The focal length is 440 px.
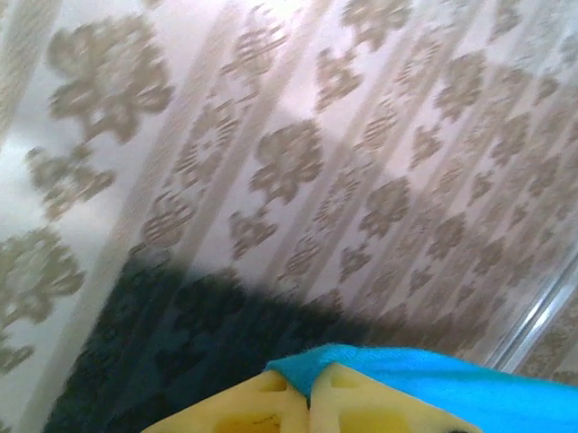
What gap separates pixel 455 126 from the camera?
43.7 centimetres

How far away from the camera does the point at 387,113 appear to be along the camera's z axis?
1.234 ft

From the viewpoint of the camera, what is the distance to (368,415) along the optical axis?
0.232ft

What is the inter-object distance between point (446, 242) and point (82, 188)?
1.386ft

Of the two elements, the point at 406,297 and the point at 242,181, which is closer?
the point at 242,181

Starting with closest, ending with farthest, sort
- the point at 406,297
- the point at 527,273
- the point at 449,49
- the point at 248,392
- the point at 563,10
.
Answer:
the point at 248,392 → the point at 449,49 → the point at 563,10 → the point at 406,297 → the point at 527,273

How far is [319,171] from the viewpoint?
1.196 ft

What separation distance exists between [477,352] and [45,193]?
0.782 meters

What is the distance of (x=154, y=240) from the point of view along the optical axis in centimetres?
31.0

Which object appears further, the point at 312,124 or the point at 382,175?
the point at 382,175

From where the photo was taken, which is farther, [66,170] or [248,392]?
[66,170]

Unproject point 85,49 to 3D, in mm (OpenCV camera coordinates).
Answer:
(-105, -87, 231)

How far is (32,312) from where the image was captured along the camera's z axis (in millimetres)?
285

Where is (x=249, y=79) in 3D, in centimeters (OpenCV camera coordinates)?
(-2.6, -9.0, 29.0)

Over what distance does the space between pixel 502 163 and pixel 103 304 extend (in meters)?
0.460

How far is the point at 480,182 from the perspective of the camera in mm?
514

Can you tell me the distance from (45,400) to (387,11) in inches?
15.02

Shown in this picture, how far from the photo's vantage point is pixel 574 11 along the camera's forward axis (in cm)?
45.4

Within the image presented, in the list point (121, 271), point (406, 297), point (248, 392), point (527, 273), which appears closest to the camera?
point (248, 392)

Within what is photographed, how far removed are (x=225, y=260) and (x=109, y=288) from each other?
0.089 m

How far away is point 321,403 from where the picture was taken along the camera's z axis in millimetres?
71

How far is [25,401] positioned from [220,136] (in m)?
0.234

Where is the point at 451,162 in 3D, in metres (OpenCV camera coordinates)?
(0.173, -0.058, 0.464)
